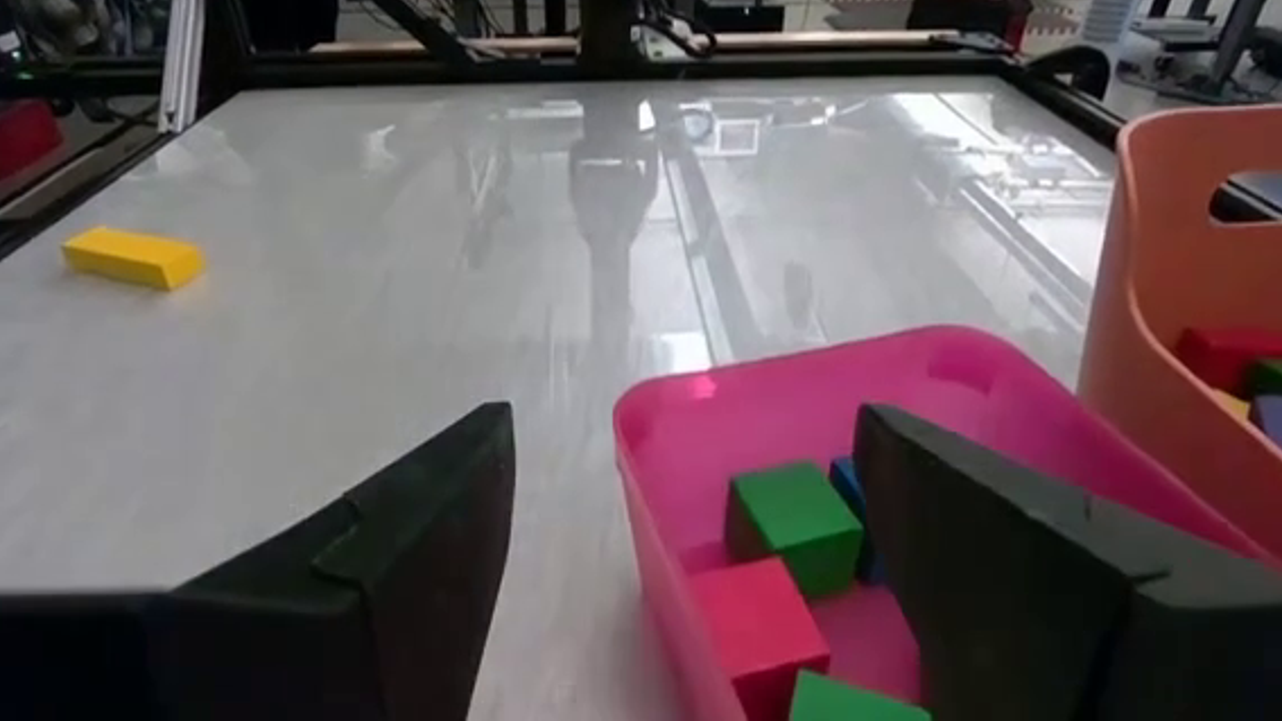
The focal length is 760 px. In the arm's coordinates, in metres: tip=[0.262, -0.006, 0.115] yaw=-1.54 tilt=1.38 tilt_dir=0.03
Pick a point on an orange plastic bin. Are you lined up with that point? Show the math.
Orange plastic bin: at (1224, 337)
Going straight down, the gripper lands: below the picture
Gap right in the picture ≈ 0.210 m
Gap up in the picture ≈ 0.144 m
Picture right, in the arm's axes = (cos(yaw), sin(yaw)) = (cos(-1.54), sin(-1.54)) = (0.031, -1.000)
Picture up, in the arm's axes = (-sin(yaw), cos(yaw)) = (1.000, 0.031)
Move = gap right × picture right + gap up × picture up = 0.210 × (0.031, -1.000) + 0.144 × (1.000, 0.031) = (0.151, -0.206) m
Goal = tip + move = (0.262, -0.006) + (0.151, -0.206) = (0.413, -0.212) m
Length of the move = √(0.151² + (-0.206)²) = 0.255 m
Lined up (within 0.02 m)? 0.255 ≥ 0.02, so no
